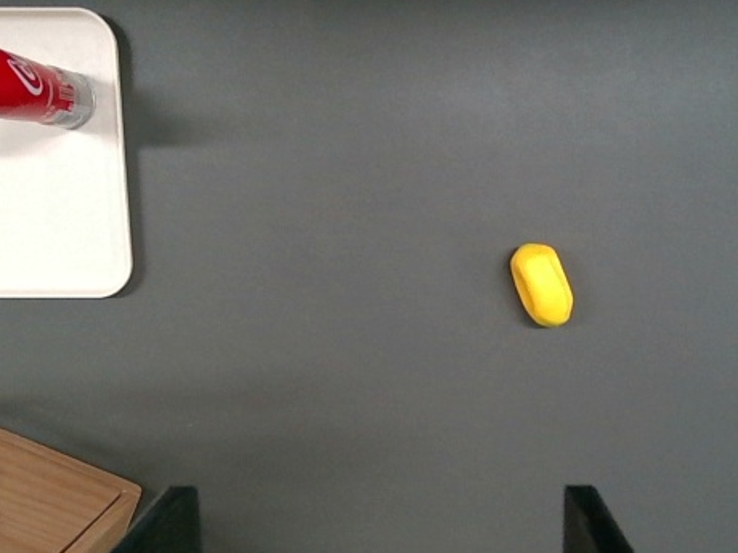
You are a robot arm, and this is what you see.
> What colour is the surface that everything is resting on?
The surface is grey.
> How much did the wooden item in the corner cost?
I can't tell from the photo.
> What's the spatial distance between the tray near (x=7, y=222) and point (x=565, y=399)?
~57.6 cm
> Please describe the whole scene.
A plain grey surface has a small, rounded yellow object on its right side. On the left, a white tray holds a red and silver can, and part of a wooden item shows in the bottom left corner. Two dark gripper fingers poke in at the bottom edge.
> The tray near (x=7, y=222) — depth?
Depth: 62.0 cm.
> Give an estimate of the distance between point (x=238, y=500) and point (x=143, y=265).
It comes to 26.0 cm.
